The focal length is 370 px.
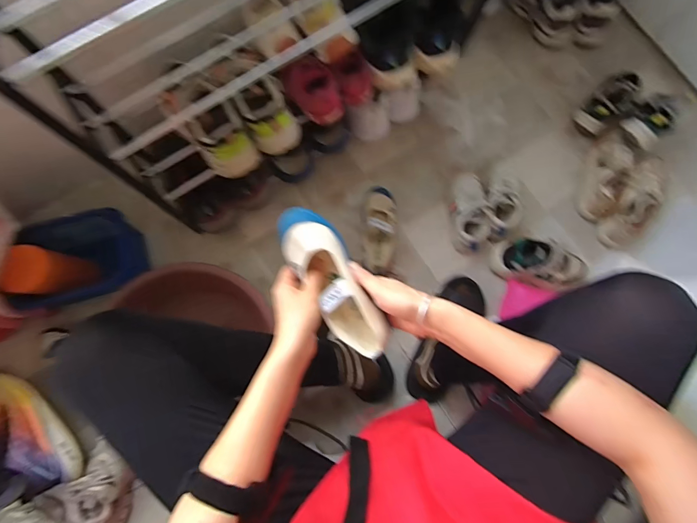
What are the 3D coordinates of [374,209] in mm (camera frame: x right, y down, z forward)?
(55, -111, 801)

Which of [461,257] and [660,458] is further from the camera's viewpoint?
[461,257]

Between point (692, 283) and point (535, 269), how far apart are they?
308 mm

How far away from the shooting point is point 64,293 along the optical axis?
69.8 centimetres

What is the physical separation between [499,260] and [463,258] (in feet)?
0.240

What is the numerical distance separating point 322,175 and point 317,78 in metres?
0.251

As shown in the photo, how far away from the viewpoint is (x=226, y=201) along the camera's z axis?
75.9 cm

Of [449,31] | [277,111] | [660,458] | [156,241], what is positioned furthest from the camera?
[156,241]

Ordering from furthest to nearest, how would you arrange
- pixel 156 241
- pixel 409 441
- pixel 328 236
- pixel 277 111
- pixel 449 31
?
pixel 156 241, pixel 449 31, pixel 277 111, pixel 409 441, pixel 328 236

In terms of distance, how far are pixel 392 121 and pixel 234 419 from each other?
702 millimetres

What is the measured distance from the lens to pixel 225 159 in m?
0.612

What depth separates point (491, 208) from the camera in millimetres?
774

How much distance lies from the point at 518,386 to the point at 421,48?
1.814 ft

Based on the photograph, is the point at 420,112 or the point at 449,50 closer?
the point at 449,50

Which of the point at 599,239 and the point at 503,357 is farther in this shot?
the point at 599,239

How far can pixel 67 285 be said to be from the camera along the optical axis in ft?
2.267

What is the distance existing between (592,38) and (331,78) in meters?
0.649

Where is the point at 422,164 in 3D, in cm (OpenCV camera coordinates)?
(16.4, -21.6, 82.8)

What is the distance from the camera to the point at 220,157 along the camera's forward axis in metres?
0.607

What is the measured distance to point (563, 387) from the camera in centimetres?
35.1

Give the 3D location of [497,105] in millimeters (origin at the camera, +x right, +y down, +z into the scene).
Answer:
(317, -331, 790)

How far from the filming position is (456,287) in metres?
0.792

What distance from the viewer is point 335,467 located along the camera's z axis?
503 mm
